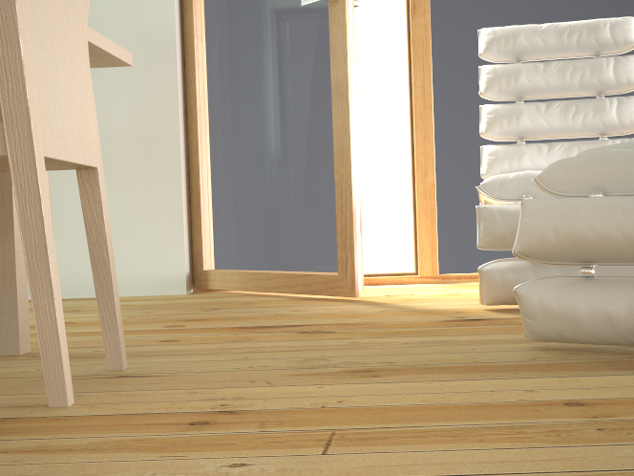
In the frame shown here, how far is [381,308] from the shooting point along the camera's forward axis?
8.44 ft

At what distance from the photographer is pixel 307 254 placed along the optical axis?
2.98m

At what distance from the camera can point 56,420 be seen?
4.02ft

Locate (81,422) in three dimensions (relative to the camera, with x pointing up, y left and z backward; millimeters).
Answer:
(-260, 331, -1199)

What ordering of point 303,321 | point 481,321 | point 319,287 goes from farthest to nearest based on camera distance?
point 319,287
point 303,321
point 481,321

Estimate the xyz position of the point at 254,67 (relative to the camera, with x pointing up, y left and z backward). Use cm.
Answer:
(63, 23, -316)

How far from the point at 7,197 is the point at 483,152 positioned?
1.69 m

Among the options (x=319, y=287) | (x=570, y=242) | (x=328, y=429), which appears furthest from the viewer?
(x=319, y=287)

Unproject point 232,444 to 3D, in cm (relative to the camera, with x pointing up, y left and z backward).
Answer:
(-25, 10, -104)

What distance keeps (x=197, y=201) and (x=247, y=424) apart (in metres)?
2.36

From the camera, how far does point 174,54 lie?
3350 millimetres

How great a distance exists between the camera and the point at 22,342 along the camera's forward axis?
188cm

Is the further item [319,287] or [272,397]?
[319,287]

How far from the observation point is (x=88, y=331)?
89.7 inches

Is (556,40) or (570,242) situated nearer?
(570,242)

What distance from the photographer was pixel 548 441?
3.28 ft

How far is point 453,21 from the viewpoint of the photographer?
345 cm

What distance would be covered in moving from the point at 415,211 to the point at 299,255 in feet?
2.29

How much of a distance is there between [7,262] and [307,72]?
4.59 ft

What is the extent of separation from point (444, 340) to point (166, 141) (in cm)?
185

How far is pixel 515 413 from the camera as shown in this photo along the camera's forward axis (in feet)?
3.76

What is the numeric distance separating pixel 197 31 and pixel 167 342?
5.87 feet

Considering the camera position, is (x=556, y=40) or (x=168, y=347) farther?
(x=556, y=40)
